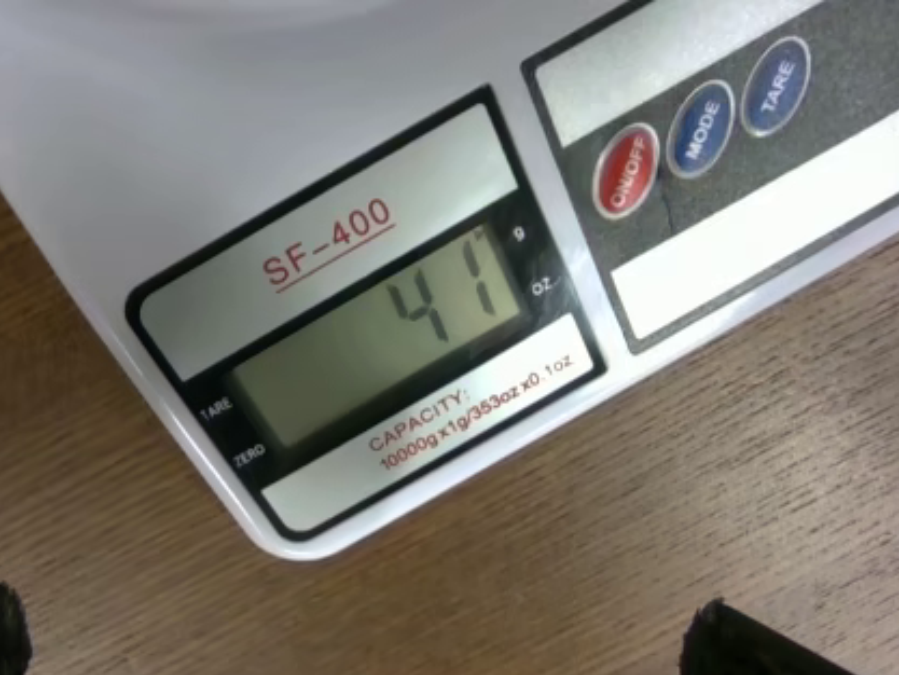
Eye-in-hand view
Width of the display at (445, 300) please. Approx. 1.7 cm
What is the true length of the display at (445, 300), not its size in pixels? Approx. 5.0 cm
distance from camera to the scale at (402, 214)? Approx. 11.4 cm
